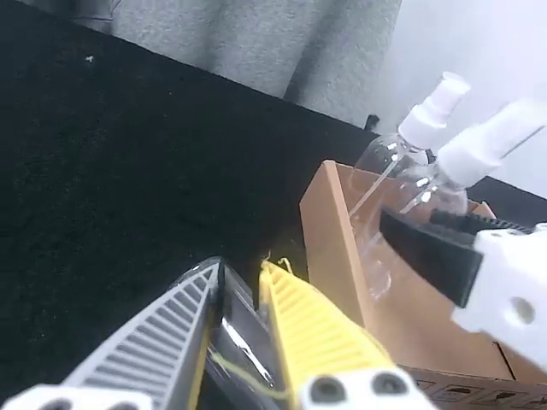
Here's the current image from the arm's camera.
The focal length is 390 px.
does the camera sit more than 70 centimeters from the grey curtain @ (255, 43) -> no
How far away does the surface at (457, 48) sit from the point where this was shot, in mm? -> 1218 millimeters
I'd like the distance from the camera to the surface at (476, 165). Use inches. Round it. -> 8 inches
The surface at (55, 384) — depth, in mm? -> 176 millimeters
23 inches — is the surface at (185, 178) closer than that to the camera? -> yes
